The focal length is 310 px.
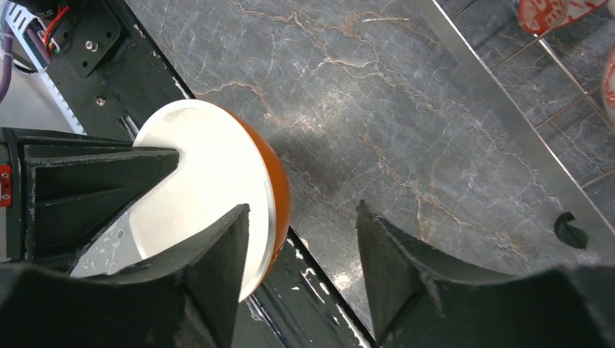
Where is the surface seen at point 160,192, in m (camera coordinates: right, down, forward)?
(-0.097, 0.012, 0.208)

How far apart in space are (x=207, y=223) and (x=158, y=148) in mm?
58

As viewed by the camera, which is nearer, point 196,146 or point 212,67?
point 196,146

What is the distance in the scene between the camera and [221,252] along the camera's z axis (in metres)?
0.097

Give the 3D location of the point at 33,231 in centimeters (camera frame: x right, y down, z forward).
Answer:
(-13.6, 2.8, 15.5)

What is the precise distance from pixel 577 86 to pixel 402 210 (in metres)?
0.136

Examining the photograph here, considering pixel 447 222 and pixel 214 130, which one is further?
pixel 447 222

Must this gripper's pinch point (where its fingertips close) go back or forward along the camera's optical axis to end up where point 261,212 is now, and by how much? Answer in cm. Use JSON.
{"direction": "forward", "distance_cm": 4.0}

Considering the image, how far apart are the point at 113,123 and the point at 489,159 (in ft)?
1.084

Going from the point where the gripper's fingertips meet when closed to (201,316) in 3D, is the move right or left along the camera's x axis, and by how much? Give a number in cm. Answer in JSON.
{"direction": "left", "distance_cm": 2.5}

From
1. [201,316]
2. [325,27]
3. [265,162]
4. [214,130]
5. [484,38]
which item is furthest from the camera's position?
[325,27]

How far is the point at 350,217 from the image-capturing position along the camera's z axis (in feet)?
0.802

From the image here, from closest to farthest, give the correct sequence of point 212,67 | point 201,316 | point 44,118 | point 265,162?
point 201,316
point 265,162
point 212,67
point 44,118

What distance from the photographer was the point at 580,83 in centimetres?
19.7

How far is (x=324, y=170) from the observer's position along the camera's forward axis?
24.9 cm

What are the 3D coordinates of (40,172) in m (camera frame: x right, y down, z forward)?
(-0.129, -0.001, 0.151)

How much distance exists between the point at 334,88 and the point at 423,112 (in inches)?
2.73

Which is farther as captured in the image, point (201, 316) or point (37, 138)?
point (37, 138)

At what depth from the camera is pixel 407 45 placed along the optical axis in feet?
0.746

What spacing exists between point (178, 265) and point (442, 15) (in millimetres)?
161

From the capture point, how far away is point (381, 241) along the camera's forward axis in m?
0.098

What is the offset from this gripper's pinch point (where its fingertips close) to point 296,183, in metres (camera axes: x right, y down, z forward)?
(-0.006, -0.010, 0.107)

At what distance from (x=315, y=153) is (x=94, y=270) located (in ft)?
0.858

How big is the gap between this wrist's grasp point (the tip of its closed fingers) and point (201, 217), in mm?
93

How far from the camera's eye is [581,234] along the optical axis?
194 millimetres

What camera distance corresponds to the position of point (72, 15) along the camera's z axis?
0.313 metres

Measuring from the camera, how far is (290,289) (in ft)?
0.857
